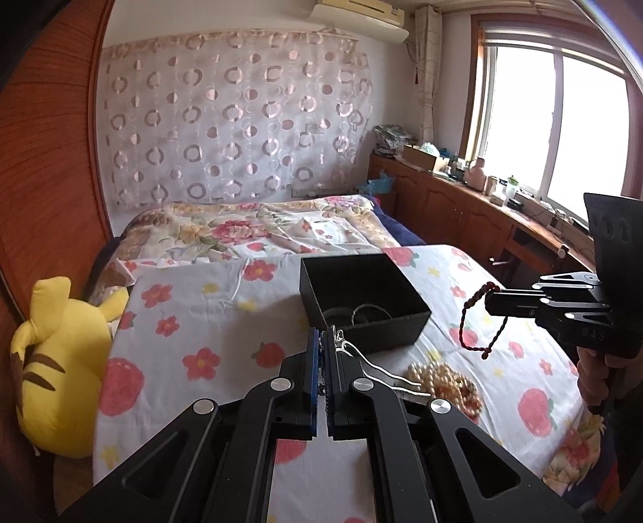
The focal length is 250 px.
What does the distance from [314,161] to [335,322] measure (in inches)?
78.61

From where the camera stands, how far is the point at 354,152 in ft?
6.755

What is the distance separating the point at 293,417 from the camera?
67 millimetres

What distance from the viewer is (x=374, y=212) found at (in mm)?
1364

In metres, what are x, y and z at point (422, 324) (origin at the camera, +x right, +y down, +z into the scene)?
(0.118, 0.058, 0.267)

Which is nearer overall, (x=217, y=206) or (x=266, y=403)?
(x=266, y=403)

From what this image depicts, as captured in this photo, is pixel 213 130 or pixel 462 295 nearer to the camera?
pixel 462 295

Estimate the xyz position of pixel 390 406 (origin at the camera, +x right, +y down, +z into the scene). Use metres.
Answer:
(0.021, 0.040, 0.066)

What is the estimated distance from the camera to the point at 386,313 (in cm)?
30.8

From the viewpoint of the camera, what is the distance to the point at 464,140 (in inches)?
61.91

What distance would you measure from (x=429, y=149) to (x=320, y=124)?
0.919 meters

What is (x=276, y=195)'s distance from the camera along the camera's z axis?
2.085 metres

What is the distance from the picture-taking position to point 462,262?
0.486m

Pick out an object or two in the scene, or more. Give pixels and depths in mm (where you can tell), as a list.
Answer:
- red cord bracelet [476,322]
- floral quilt [261,229]: 1097 mm
- silver hair comb [378,368]: 259 mm
- black open box [364,296]: 359 mm
- yellow plush toy [56,370]
- cluttered wooden counter [482,193]

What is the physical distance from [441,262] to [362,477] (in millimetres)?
428

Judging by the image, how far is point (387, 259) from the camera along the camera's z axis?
13.71 inches

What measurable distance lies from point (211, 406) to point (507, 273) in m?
1.464

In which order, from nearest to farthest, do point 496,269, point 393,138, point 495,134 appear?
point 496,269, point 495,134, point 393,138
